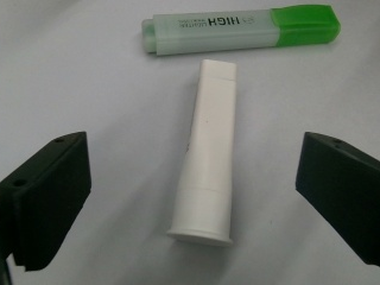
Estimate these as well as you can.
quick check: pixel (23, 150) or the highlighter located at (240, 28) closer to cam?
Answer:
Pixel (23, 150).
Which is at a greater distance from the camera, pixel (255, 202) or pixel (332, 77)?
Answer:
Pixel (332, 77).
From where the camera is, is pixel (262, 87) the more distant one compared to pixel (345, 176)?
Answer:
Yes.
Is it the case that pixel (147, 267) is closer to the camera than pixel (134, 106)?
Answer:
Yes.
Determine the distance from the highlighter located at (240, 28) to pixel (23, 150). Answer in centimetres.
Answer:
14.1 centimetres.
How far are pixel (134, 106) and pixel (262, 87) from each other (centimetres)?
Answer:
7.6 centimetres.
